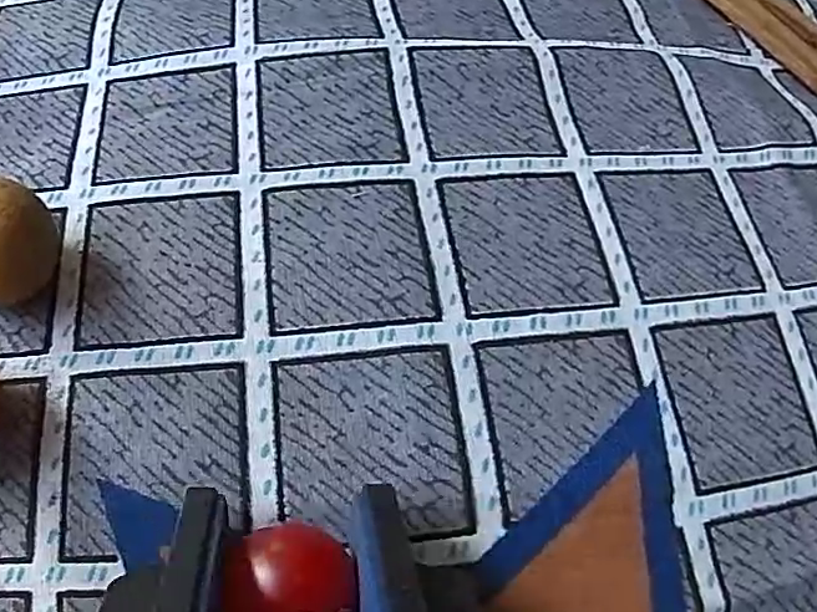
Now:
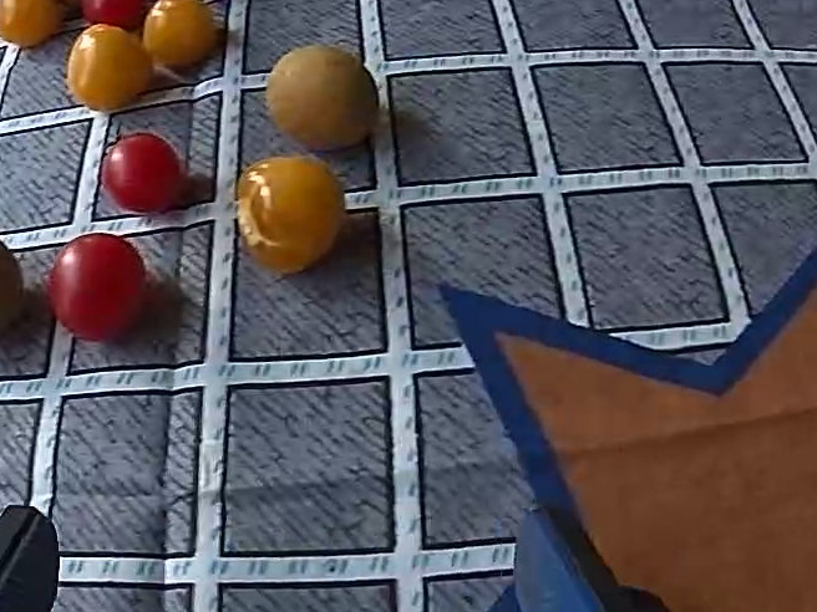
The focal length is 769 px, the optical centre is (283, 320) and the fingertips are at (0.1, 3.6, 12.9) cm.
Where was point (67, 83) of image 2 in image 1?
out of view
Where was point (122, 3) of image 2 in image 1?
out of view
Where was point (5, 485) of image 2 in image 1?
out of view
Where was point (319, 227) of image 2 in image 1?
out of view
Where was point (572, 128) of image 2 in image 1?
[300, 273]
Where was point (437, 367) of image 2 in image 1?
[86, 586]
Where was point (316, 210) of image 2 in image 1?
out of view
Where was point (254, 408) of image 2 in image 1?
out of view
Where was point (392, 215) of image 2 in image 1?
[61, 388]
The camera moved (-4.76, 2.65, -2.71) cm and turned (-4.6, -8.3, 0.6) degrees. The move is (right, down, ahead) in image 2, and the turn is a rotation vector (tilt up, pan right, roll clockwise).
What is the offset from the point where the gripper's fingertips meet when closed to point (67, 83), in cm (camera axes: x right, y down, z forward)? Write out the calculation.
In image 1: out of view, so can't triangulate
Estimated depth ≈ 20.5 cm
Right of the camera ≈ -6.1 cm
Down from the camera ≈ -6.7 cm
Offset = (right, down, depth) - fingertips = (-6.1, -6.7, 20.5) - (0.1, 3.6, 12.9) = (-6.2, -10.3, 7.6) cm
Between the fingers? no
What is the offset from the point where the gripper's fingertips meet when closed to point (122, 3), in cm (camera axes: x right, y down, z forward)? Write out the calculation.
In image 1: out of view, so can't triangulate
Estimated depth ≈ 21.6 cm
Right of the camera ≈ -4.9 cm
Down from the camera ≈ -9.7 cm
Offset = (right, down, depth) - fingertips = (-4.9, -9.7, 21.6) - (0.1, 3.6, 12.9) = (-5.0, -13.3, 8.7) cm
Between the fingers? no
